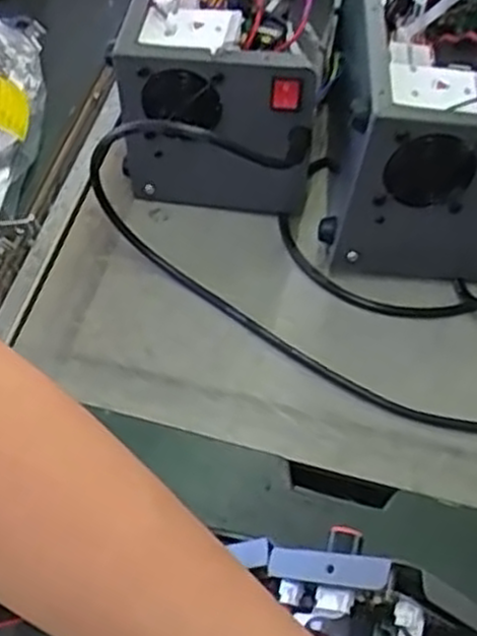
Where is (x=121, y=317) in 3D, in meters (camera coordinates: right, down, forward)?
(-0.104, 0.001, 0.702)

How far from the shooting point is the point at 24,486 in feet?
0.877

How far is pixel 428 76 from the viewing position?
67.1 cm

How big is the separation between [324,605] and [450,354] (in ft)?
1.208

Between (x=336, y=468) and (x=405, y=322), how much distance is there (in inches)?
6.11

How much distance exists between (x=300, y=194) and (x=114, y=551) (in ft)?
1.739

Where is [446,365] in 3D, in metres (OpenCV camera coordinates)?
(0.174, 0.042, 0.686)

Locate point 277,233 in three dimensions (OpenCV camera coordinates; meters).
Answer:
(0.035, -0.076, 0.764)

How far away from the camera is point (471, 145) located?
0.636 meters

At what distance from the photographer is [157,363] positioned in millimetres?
675

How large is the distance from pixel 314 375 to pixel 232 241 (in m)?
0.159

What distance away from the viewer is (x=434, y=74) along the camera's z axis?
672 mm

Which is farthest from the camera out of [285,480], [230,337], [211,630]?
[230,337]

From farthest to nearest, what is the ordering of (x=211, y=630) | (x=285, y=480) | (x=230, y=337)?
(x=230, y=337)
(x=285, y=480)
(x=211, y=630)

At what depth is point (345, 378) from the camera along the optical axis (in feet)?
2.207

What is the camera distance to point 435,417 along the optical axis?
65.8cm

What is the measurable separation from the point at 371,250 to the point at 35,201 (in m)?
0.322

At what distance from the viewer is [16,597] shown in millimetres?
284

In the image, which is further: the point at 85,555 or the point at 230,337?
the point at 230,337

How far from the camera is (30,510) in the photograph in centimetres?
26.9

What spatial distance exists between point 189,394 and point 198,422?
0.091 feet

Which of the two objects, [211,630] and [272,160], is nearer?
[211,630]

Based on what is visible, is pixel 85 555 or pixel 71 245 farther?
pixel 71 245
